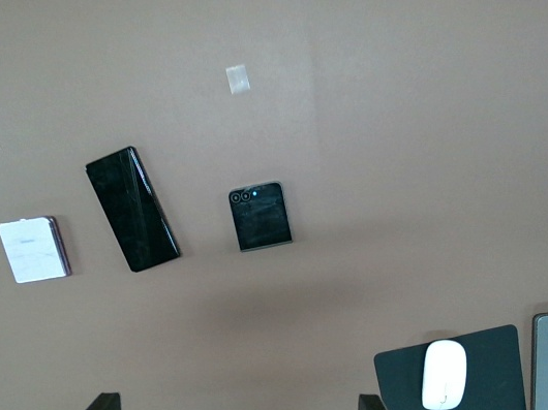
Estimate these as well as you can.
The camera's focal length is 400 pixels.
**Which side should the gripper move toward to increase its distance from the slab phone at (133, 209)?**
right

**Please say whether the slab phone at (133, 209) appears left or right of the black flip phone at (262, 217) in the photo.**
left

